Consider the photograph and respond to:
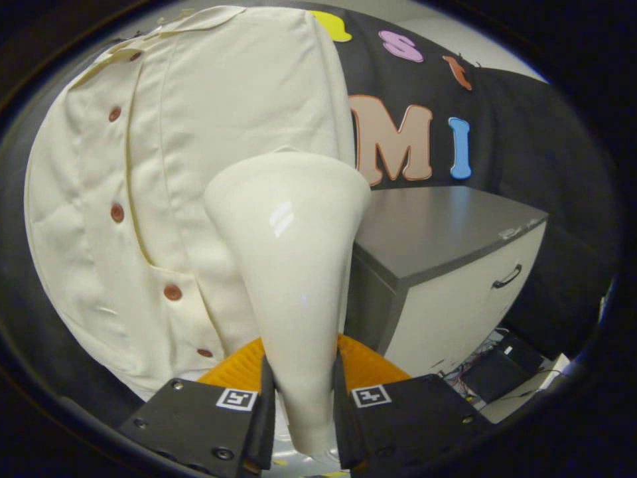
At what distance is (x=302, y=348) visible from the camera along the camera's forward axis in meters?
0.094

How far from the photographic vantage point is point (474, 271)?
0.637 ft

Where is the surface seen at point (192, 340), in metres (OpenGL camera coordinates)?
(-0.112, -0.104, -0.150)

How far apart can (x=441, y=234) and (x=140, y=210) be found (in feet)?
0.946

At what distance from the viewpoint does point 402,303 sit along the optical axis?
166 mm

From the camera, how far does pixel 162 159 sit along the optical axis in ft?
0.384

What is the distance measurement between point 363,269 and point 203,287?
140 millimetres

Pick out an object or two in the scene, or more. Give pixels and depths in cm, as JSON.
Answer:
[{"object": "grey-topped cabinet", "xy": [447, 265], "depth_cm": 16.6}, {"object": "garment steamer", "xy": [290, 265], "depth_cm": 10.0}]

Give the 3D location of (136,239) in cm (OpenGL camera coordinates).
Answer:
(-13.7, 0.1, -12.2)

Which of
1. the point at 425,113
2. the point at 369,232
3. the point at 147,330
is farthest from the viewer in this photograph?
the point at 425,113

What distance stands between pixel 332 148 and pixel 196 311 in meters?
0.182

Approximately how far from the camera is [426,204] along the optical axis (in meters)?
0.340

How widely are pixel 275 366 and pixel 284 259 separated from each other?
0.217 ft

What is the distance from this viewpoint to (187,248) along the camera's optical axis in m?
0.139

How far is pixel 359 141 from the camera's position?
516 mm

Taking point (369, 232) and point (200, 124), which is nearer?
point (200, 124)

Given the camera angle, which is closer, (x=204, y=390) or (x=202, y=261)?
(x=204, y=390)

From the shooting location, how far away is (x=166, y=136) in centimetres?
11.2
